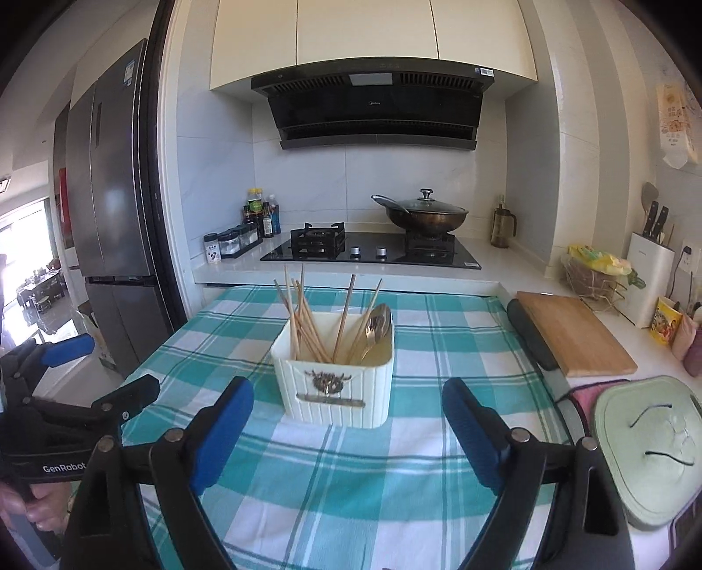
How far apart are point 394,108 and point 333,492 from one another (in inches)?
46.76

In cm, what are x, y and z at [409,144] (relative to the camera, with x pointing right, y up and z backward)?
(28.4, 72.3, -105.3)

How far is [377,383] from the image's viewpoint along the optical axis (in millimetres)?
323

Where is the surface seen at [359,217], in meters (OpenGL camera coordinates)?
(0.060, 0.414, -1.254)

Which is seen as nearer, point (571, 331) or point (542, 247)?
point (571, 331)

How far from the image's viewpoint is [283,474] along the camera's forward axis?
0.296 metres

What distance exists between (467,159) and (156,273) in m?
1.404

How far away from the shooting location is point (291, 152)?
45.34 inches

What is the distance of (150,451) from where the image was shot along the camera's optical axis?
63 mm

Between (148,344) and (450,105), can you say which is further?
(148,344)

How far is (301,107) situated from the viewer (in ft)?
2.924

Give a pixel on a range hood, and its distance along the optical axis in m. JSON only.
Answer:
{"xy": [373, 110], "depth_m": 0.881}

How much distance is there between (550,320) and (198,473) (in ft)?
2.030

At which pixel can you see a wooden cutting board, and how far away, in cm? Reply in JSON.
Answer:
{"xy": [575, 333], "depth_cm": 40.1}

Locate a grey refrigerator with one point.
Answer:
(114,176)

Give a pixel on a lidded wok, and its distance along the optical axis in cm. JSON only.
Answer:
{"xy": [424, 215], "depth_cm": 82.4}

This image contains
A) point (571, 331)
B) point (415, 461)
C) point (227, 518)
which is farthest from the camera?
point (571, 331)

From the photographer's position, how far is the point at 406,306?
698mm

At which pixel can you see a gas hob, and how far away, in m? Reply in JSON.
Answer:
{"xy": [373, 252], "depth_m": 0.937}

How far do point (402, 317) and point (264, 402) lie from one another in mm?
385

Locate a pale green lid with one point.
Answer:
(650, 452)

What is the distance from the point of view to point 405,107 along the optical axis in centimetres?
84.9

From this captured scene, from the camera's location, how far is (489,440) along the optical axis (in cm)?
7.4
